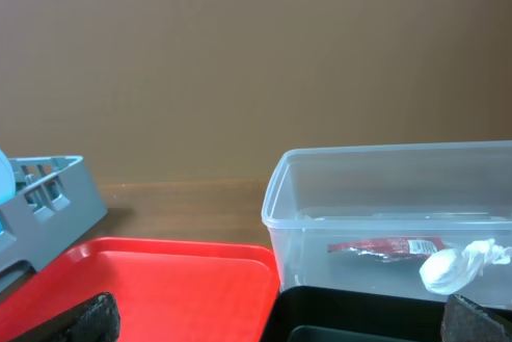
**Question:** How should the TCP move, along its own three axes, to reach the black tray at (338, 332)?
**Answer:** 51 mm to the right / 176 mm down / 151 mm forward.

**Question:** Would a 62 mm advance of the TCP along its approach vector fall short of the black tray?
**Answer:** Yep.

